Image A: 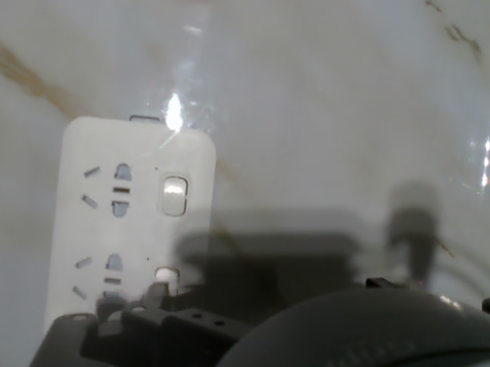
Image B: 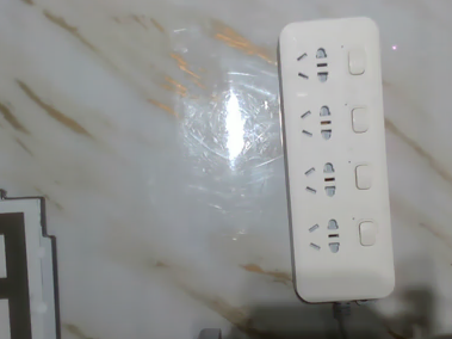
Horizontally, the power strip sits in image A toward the left.
